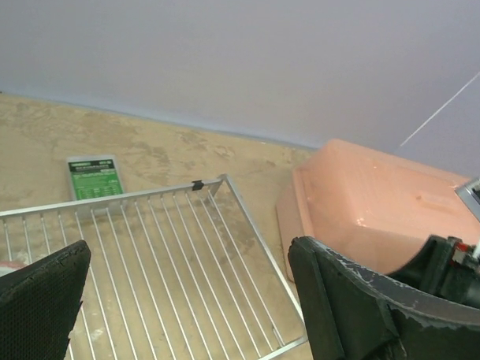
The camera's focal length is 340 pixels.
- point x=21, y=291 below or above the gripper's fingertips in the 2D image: below
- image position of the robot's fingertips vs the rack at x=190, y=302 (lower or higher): higher
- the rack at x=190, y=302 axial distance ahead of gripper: 147 mm
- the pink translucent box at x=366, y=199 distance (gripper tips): 443 mm
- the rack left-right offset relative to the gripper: 28 mm to the left
